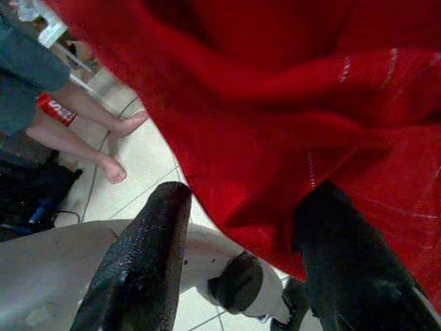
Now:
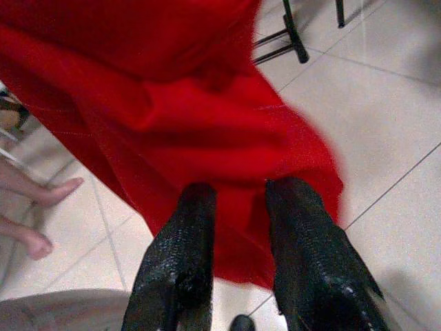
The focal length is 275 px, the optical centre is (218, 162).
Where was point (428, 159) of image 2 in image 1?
out of view
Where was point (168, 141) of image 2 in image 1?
moved
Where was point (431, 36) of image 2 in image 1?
out of view
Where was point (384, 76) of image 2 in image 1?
out of view
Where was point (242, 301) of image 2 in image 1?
hidden
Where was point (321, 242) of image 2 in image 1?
on the gripper
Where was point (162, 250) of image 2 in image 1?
on the gripper
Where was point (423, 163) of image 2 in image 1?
out of view
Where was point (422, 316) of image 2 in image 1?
out of view
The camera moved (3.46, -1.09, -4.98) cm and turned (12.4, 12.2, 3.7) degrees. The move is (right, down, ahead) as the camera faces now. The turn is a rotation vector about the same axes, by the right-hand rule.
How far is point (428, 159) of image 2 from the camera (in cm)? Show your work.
Same point in image 1: out of view, so can't triangulate
Depth by eye ≈ 67.1 cm
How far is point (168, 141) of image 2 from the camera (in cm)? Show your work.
Same point in image 1: it moved, so can't triangulate
Depth by eye ≈ 9.3 cm
